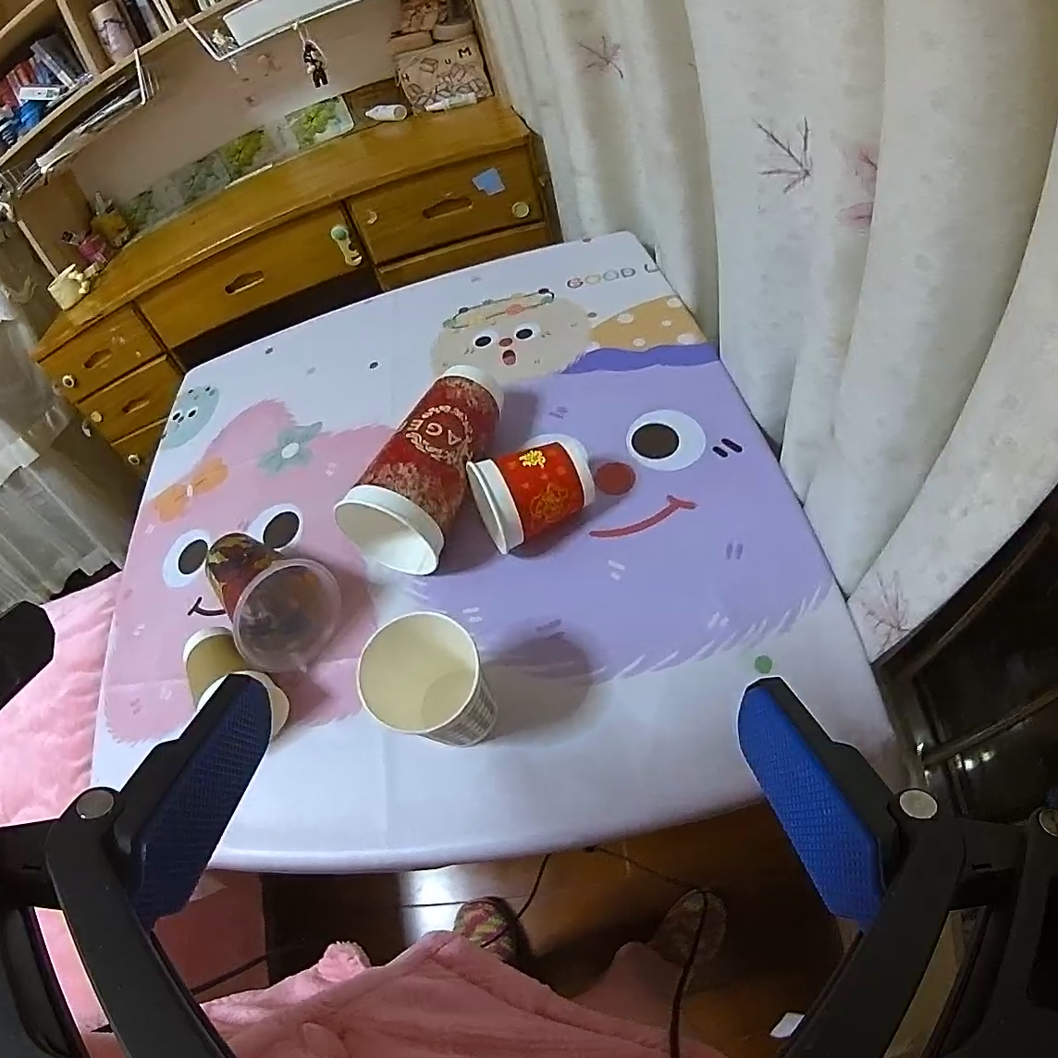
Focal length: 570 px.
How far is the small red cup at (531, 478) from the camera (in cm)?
43.3
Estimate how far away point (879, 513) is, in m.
0.30
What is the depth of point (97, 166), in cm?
120.1
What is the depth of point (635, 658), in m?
0.39
